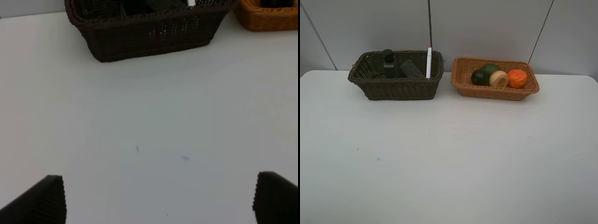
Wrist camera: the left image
[INFO] the dark brown basket near x=149, y=35 approach-axis distance ahead of gripper (cm): 42
